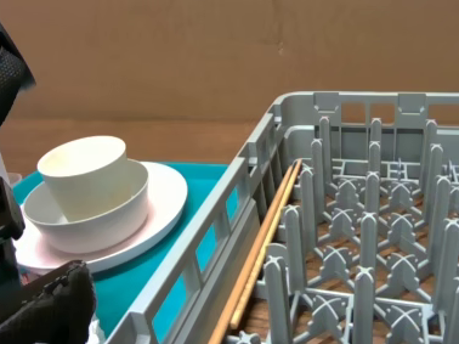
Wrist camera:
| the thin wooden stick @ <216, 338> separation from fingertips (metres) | 0.19 |
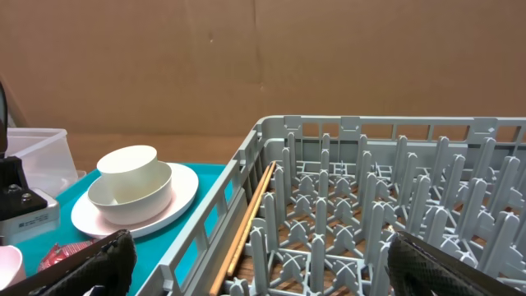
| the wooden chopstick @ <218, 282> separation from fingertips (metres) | 0.19 |
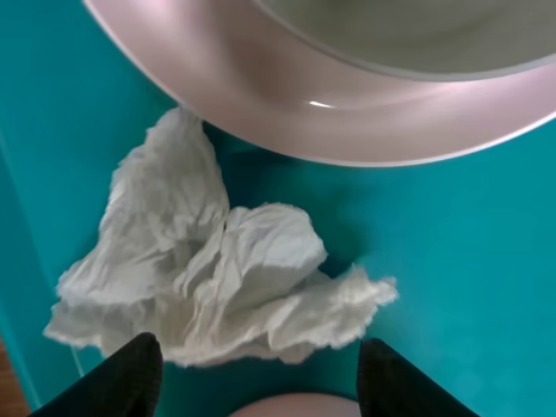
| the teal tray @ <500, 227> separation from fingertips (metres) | 0.10 |
